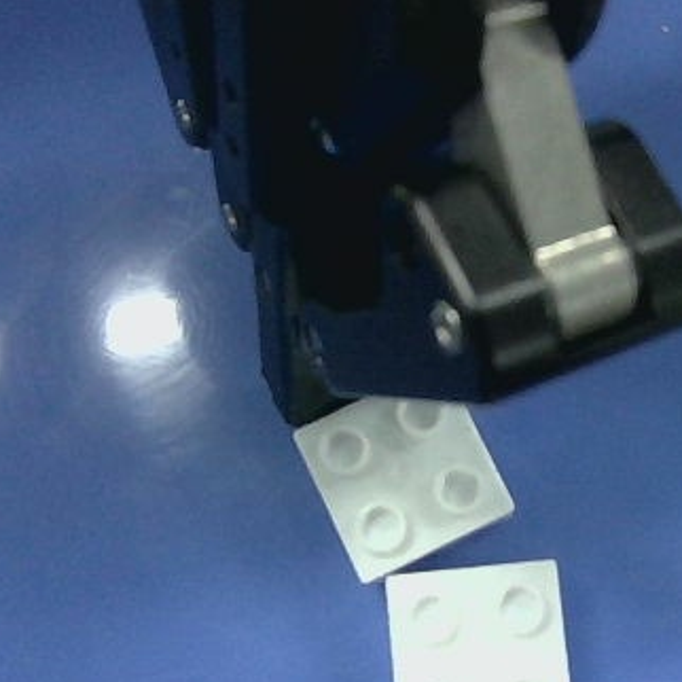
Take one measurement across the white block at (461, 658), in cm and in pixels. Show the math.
Real span ≈ 3.1 cm
Edge pixels: (393, 665), (563, 648)
Span in the image = √((563 - 393)² + (665 - 648)²) = 171 px
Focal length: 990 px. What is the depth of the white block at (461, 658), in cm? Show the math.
Distance from the camera = focal length · real span / span in the image = 990 · 3.1 / 171 = 17.9 cm
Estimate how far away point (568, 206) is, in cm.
9.1
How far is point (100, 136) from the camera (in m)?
0.216
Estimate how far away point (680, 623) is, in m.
0.197
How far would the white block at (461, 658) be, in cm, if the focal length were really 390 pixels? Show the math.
Distance from the camera = focal length · real span / span in the image = 390 · 3.1 / 171 = 7.1 cm
